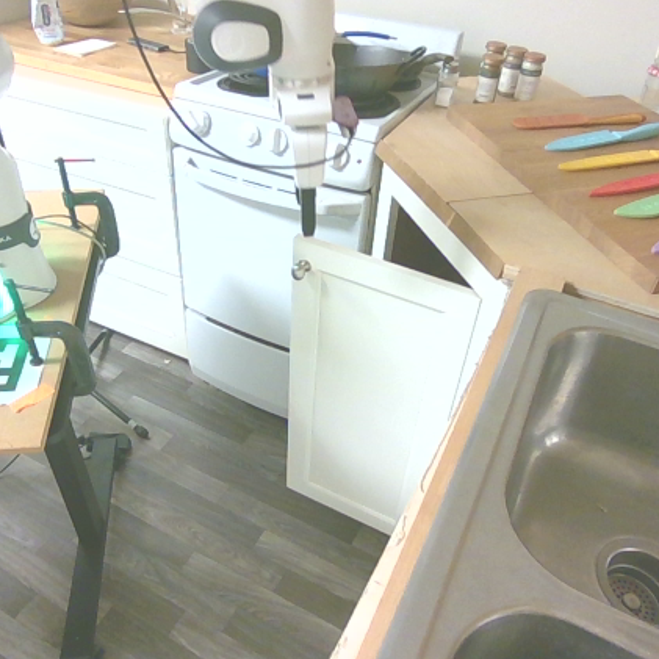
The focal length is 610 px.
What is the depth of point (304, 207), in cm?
87.5
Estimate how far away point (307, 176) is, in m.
0.797
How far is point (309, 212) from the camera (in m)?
0.882
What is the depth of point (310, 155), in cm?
78.3
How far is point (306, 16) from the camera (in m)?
0.734
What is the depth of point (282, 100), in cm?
77.6
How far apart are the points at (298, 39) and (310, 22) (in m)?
0.024
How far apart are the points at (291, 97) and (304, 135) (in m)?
0.051
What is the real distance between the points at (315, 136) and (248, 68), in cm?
11.8
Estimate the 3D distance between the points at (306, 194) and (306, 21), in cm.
22.3
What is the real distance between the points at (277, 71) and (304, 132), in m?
0.088
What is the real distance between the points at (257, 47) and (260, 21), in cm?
3.0
